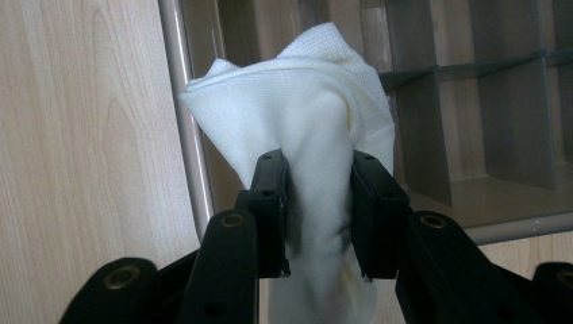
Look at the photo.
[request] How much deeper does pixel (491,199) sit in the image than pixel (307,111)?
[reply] Approx. 0.069 m
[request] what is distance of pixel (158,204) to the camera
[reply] Approx. 0.198 m
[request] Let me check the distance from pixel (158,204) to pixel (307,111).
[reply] Approx. 0.145 m
